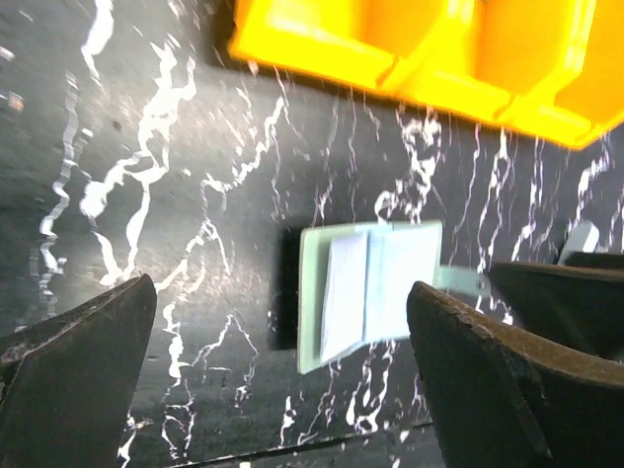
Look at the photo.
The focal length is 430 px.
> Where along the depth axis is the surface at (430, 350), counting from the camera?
Relative to the camera, the surface at (430, 350) sits at a depth of 0.128 metres.
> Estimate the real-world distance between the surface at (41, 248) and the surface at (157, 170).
The segment joining the surface at (41, 248) and the surface at (157, 170) has a length of 0.079 metres.
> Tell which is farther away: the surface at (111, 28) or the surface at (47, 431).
Seen from the camera, of the surface at (111, 28) and the surface at (47, 431) the further one is the surface at (111, 28).
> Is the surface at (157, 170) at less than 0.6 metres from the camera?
yes
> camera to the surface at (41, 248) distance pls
Relative to the camera, the surface at (41, 248) sits at a depth of 0.231 metres.
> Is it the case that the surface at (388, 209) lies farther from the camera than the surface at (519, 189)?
no
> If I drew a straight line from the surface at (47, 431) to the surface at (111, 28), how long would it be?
The distance separating the surface at (47, 431) and the surface at (111, 28) is roughly 0.225 metres.
